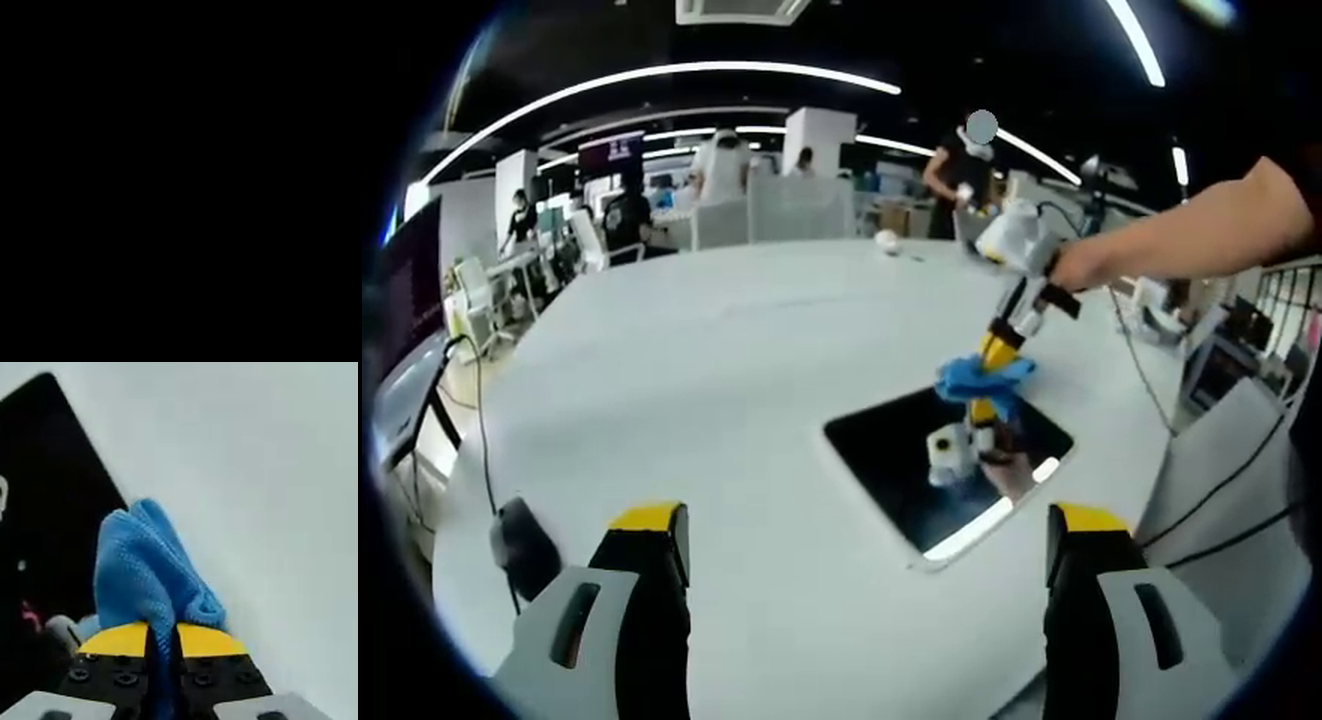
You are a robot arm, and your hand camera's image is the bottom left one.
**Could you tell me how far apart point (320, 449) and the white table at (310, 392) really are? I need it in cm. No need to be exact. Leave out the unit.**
4

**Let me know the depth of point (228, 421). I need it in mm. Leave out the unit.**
162

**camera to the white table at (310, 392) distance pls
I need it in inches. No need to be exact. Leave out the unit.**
6

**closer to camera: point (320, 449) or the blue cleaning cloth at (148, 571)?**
blue cleaning cloth at (148, 571)

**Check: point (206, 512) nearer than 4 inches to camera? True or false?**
false

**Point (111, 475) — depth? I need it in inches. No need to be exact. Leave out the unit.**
6

